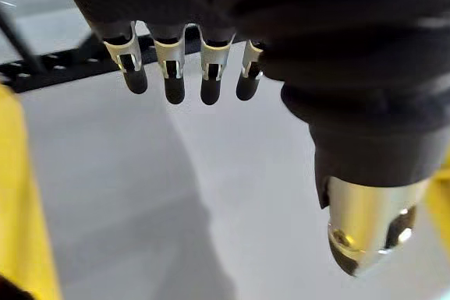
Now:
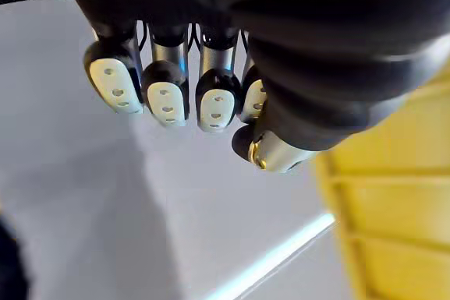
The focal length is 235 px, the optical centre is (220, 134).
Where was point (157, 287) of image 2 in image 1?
out of view
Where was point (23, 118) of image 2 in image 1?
[55, 217]
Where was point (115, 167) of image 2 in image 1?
[143, 276]
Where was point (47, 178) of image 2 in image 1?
[67, 291]
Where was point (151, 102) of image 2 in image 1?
moved
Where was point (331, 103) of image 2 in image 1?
on the gripper
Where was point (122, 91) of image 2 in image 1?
moved
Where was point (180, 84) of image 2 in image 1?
on the gripper
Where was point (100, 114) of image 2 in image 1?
[134, 210]
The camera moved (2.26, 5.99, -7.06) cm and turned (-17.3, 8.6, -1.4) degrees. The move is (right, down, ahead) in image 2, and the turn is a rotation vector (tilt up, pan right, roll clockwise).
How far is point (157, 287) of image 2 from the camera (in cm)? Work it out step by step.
In image 1: out of view, so can't triangulate
Depth ≈ 71.3 cm
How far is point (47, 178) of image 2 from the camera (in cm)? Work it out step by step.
In image 1: (67, 291)
Lens distortion: small
Without the rotation = (67, 291) rotated by (17.3, -8.6, 1.4) degrees = (35, 210)
Shift in y = 210 - 178 = 32 px
Pixels from centre = 210 - 134 = 76 px
Depth = (focal length · move down - pixels from centre · move ahead) / shift = (235 · 5.99 - 76 · (-7.06)) / 32 = (1407.65 - (-536.56)) / 32 = 1944.21 / 32 = 60.8 cm
